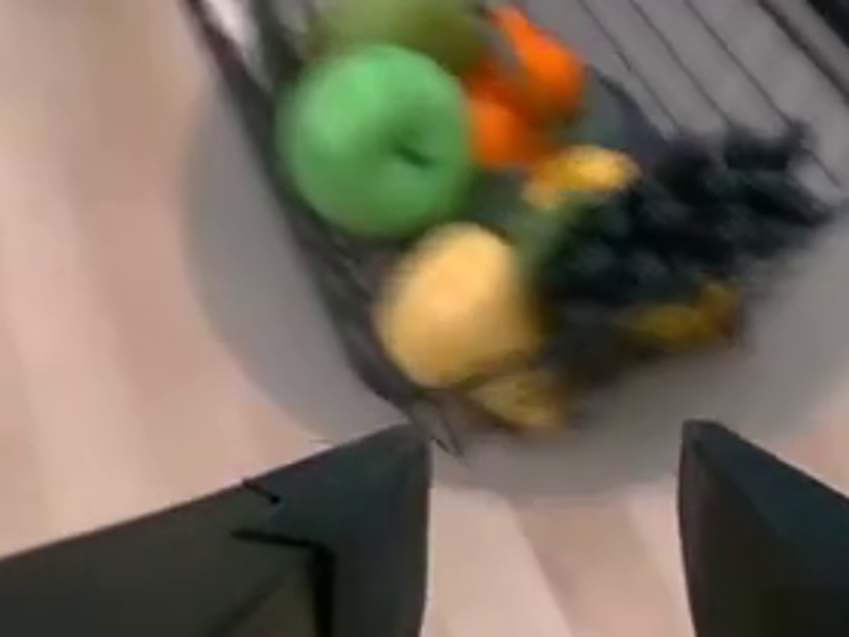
Does the apple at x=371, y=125 have a width below 40 millimetres? Answer yes or no. no
Down or up in the picture: which way must the green fruit at x=398, y=4 go to end up at the apple? down
